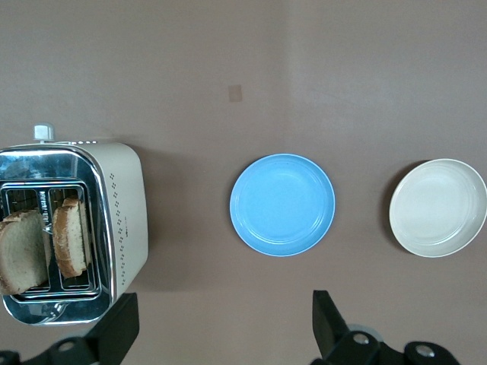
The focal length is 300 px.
<question>If the two vertical halves of the frame changed places, would the cream toaster be found to the left of the centre line?</question>
<answer>no</answer>
<question>For a grab at the centre of this view, which way should the robot correct to get the cream toaster, left or right?</question>
<answer>left</answer>
